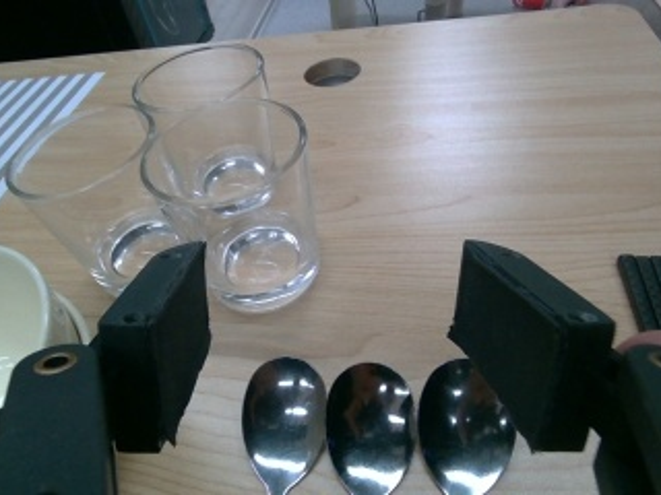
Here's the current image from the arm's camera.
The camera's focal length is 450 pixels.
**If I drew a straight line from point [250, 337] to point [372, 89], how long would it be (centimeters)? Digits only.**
23.5

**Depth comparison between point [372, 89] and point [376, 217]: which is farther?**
point [372, 89]

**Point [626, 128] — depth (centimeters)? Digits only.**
29.8

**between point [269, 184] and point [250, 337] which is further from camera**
point [250, 337]

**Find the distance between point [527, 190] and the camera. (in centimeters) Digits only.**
27.1

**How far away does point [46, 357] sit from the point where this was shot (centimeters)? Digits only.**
6.4

